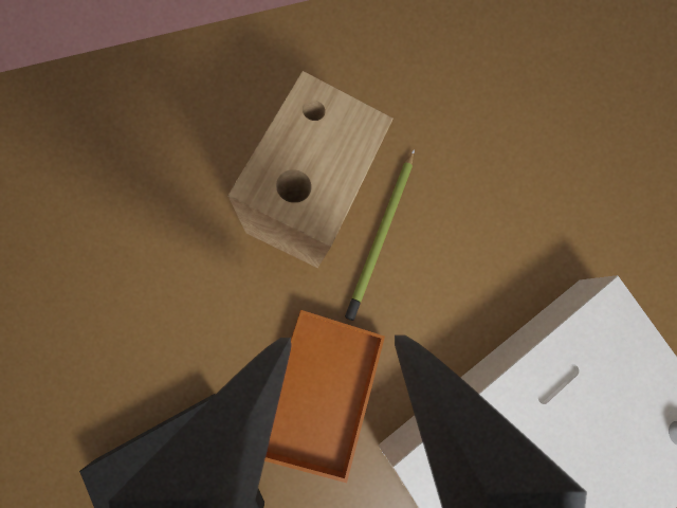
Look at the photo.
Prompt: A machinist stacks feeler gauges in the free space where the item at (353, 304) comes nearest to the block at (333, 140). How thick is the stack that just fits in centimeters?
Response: ~2.7 cm

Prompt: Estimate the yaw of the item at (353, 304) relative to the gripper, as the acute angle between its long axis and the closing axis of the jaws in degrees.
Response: ~67°

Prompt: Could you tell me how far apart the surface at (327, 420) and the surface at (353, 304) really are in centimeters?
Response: ~8.0 cm

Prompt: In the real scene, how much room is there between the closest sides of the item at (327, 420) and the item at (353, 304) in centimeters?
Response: ~0.4 cm

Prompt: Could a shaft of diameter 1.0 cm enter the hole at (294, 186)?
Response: yes

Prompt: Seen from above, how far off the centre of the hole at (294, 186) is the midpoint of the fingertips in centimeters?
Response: ~8.4 cm

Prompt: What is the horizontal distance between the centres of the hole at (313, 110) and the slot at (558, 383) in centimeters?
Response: ~23.0 cm

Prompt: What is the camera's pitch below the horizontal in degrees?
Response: ~76°

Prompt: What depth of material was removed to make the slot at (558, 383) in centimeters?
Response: ~0.4 cm

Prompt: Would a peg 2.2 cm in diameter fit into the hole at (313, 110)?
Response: no

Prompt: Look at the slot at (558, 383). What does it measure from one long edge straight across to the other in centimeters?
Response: ~0.8 cm

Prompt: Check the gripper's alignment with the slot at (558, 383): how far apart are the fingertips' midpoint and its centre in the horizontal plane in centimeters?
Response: ~15.4 cm

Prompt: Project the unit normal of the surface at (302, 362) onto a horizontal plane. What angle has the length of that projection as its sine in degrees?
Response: ~0°

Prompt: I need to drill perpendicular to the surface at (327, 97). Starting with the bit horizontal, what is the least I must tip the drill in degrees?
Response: ~90°

